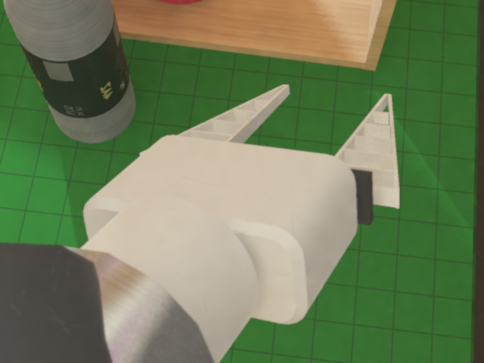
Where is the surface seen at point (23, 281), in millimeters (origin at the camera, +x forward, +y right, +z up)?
(202, -53, -24)

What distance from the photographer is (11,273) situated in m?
0.200

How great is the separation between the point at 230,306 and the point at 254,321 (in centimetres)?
28.1

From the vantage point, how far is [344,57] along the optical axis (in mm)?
614

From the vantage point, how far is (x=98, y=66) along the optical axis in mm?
509

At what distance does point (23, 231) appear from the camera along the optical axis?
0.571m

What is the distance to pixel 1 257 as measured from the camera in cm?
20.1

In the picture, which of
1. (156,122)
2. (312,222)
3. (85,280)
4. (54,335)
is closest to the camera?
(54,335)

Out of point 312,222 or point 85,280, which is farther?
point 312,222

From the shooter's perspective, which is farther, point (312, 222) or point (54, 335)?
point (312, 222)

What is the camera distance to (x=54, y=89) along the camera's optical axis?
526 mm

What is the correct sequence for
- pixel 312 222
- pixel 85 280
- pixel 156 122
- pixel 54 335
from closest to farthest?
pixel 54 335 → pixel 85 280 → pixel 312 222 → pixel 156 122

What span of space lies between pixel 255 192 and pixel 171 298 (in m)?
0.073

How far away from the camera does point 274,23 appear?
624 millimetres

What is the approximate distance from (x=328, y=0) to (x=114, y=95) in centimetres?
18.8

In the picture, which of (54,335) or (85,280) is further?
(85,280)

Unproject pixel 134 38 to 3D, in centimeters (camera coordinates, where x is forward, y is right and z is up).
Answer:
(62.8, -8.1, 10.7)

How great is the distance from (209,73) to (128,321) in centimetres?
40.6

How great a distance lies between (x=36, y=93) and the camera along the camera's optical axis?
61.1 cm

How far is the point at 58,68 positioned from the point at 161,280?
275 millimetres

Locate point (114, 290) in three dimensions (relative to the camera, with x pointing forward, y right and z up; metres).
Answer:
(0.236, -0.036, -0.031)

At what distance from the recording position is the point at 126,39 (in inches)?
24.74
